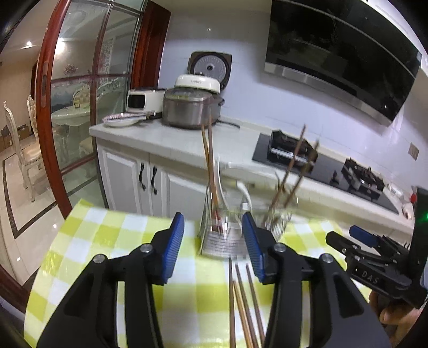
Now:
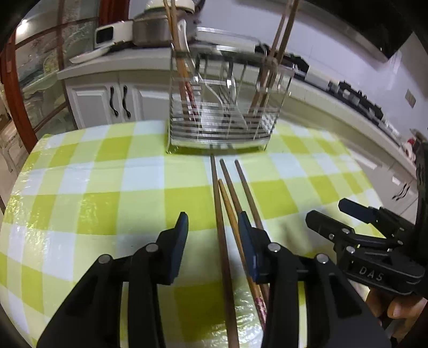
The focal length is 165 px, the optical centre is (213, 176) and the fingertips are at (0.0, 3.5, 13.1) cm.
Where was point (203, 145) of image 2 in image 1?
[225, 255]
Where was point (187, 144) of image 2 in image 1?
[214, 255]
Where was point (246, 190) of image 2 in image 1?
[251, 289]
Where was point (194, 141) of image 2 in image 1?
[219, 254]
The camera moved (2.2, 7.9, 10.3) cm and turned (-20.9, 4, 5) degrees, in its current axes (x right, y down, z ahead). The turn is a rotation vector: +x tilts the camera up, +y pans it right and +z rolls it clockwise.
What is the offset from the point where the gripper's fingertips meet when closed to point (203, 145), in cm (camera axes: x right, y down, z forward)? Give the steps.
Same point in image 1: (225, 255)
Lens distortion: too large to triangulate
Depth by eye ≈ 22.1 cm
Right of the camera = (x - centre x) × depth / focal length = (203 - 213) × 22.1 / 165 = -1.3 cm
Down from the camera = (y - centre y) × depth / focal length = (145 - 176) × 22.1 / 165 = -4.2 cm
From the fingertips = (right, down, depth) - fingertips = (-1.3, -4.2, 22.1) - (0.0, 3.5, 13.1) = (-1.3, -7.7, 9.0) cm
Would closing now pinch that exact spot? no
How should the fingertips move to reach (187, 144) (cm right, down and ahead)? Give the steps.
Same point in image 1: (214, 255)
Lens distortion: too large to triangulate
Depth by eye ≈ 21.8 cm
Right of the camera = (x - centre x) × depth / focal length = (187 - 213) × 21.8 / 165 = -3.4 cm
Down from the camera = (y - centre y) × depth / focal length = (144 - 176) × 21.8 / 165 = -4.2 cm
From the fingertips = (right, down, depth) - fingertips = (-3.4, -4.2, 21.8) - (0.0, 3.5, 13.1) = (-3.4, -7.7, 8.7) cm
Would closing now pinch that exact spot? no
